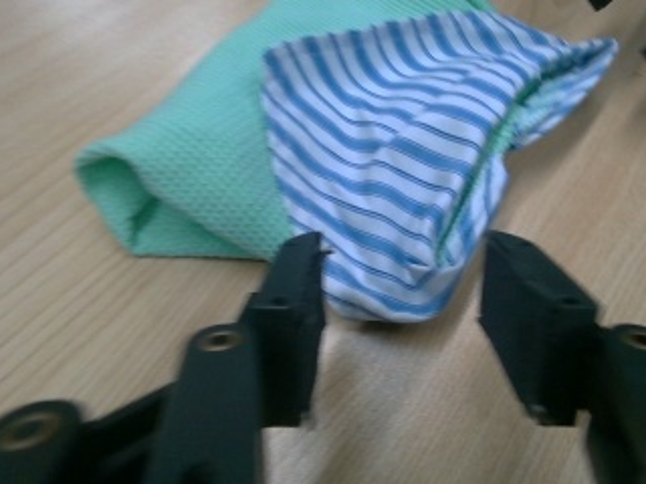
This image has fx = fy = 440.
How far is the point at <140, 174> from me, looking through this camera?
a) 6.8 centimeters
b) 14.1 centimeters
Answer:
b) 14.1 centimeters
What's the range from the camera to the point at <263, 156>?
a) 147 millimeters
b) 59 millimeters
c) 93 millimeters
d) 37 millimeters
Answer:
a) 147 millimeters
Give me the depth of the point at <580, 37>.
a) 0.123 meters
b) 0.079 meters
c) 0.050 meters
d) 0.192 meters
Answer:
d) 0.192 meters
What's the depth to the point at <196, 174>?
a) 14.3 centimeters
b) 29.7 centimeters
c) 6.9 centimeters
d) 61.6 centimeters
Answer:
a) 14.3 centimeters
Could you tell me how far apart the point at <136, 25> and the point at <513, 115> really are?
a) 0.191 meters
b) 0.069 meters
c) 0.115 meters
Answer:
a) 0.191 meters
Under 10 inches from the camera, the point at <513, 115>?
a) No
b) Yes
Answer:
b) Yes
